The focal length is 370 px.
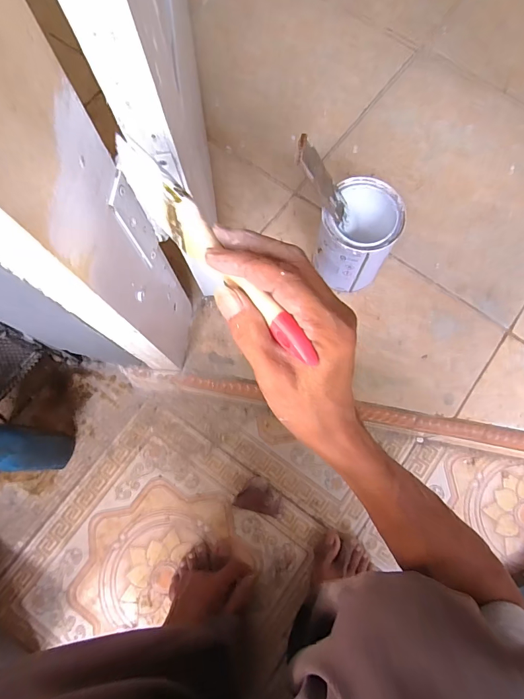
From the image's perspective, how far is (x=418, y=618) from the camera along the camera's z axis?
176 mm

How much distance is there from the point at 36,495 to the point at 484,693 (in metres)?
0.63

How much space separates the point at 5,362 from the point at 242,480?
1.242 feet

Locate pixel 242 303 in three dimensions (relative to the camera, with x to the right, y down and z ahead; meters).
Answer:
(-0.011, -0.025, 0.215)

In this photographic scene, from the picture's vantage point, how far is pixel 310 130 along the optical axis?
0.68m

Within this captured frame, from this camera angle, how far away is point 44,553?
1.837ft

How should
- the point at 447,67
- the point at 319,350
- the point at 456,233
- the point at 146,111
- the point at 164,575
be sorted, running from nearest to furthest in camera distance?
1. the point at 319,350
2. the point at 146,111
3. the point at 164,575
4. the point at 456,233
5. the point at 447,67

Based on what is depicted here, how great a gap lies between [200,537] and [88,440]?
23.8cm

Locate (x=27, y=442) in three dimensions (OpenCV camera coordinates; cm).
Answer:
(-30.4, 12.3, 48.6)

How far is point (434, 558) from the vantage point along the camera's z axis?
0.920 feet

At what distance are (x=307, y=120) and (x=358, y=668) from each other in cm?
76.9

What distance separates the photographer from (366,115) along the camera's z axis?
692 mm

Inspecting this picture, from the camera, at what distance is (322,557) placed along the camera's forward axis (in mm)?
526

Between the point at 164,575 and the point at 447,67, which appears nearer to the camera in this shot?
the point at 164,575

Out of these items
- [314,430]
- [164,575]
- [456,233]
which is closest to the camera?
[314,430]

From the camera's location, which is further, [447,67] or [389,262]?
[447,67]

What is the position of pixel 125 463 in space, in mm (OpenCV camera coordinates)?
(-217, 186, 590)

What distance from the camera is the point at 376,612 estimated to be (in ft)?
0.61

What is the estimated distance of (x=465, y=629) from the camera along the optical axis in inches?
6.74

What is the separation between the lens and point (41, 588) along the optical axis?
0.55 m

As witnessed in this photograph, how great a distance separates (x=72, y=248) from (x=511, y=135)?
0.79m

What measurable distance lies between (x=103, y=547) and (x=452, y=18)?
115.9 cm
